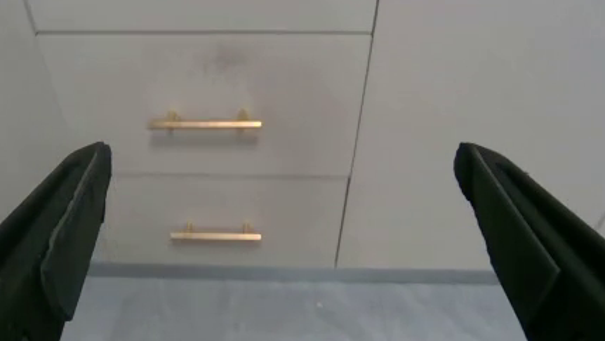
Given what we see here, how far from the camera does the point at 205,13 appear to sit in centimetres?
52.3

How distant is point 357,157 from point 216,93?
0.778ft

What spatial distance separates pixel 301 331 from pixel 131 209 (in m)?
0.37

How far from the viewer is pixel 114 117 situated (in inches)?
24.17

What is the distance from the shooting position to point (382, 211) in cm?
79.9

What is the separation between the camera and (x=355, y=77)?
0.61m

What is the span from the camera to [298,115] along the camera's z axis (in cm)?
63.8

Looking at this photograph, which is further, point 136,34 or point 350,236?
point 350,236

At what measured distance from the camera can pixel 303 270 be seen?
922 mm

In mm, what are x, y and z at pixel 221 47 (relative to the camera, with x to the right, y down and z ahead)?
(-101, -152, 555)

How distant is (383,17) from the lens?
1.808ft

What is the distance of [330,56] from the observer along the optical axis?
1.905 feet

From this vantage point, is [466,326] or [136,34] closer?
[136,34]

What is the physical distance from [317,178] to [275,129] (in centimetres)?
12.2

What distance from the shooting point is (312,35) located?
558 millimetres

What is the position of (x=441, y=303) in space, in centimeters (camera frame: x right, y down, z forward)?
(25.5, 24.9, 89.0)

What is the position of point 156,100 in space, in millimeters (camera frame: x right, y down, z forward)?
(-198, -95, 600)

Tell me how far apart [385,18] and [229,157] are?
29.1 cm

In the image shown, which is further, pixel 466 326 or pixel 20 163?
pixel 466 326

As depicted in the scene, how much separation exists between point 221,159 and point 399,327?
0.45m

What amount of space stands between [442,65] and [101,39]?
429 mm
